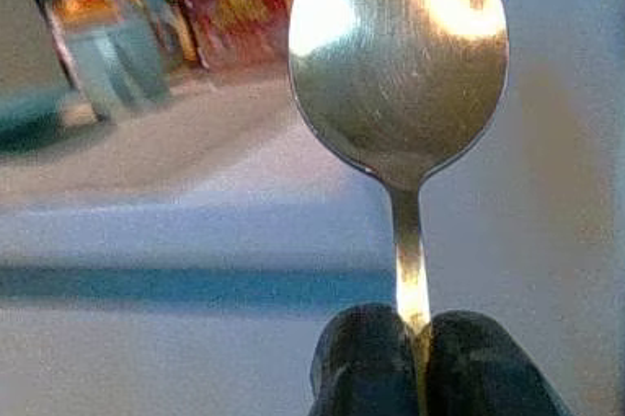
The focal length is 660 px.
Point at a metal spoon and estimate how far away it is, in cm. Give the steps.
Pixel: (397, 35)
Opposite edges: (304, 119), (492, 119)
Span in pixels = 492 - 304 = 188 px
Physical span ≈ 3.4 cm
Depth = focal length · physical span / span in pixels = 660 · 3.4 / 188 = 11.9 cm
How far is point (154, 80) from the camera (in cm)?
59.1
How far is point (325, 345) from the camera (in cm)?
9.2
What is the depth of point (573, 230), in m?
0.22
